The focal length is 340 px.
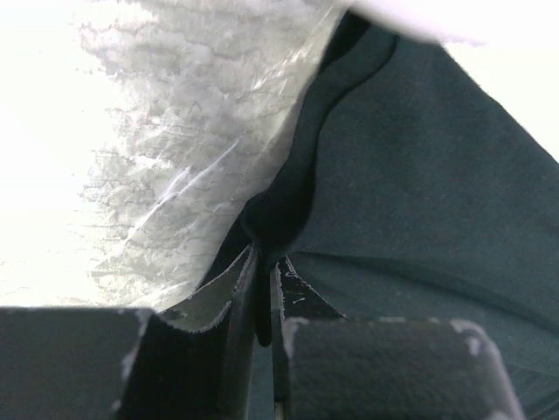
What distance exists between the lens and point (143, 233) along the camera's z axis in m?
0.143

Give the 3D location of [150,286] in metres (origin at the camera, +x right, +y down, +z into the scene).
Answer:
(-0.059, 0.034, 0.157)

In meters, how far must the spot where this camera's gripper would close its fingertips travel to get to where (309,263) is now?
0.036

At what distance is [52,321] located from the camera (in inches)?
1.32

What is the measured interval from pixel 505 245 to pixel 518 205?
0.029m

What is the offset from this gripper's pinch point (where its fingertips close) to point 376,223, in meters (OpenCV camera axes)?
(0.056, -0.012, 0.025)

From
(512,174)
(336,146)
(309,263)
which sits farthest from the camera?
(512,174)

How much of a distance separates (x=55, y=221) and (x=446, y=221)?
191 millimetres

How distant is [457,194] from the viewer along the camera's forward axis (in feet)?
0.618

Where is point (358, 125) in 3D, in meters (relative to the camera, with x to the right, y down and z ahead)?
(0.036, -0.039, 0.153)

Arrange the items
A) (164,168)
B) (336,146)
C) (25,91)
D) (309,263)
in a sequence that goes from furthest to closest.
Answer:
1. (309,263)
2. (336,146)
3. (164,168)
4. (25,91)

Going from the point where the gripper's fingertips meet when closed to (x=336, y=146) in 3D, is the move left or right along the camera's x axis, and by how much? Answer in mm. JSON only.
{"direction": "right", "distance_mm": 32}

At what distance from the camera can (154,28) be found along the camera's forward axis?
10.9 cm

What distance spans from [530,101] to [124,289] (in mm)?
229

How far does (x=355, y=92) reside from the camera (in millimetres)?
146

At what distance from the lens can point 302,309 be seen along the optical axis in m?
0.081

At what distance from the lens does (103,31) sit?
10.5 centimetres

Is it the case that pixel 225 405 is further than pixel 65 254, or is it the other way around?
pixel 65 254

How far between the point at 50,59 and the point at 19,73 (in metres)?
0.010

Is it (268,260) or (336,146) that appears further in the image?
(336,146)

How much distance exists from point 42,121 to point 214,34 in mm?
64

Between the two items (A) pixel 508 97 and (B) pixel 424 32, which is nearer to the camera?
(B) pixel 424 32

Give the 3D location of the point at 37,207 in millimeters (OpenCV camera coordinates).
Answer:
(-88, -2, 123)

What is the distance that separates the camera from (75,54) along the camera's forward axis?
0.345 feet

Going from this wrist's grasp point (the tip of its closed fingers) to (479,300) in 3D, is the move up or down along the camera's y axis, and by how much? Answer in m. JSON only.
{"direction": "down", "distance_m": 0.046}

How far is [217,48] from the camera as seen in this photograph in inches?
4.65

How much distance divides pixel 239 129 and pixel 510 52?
137 mm
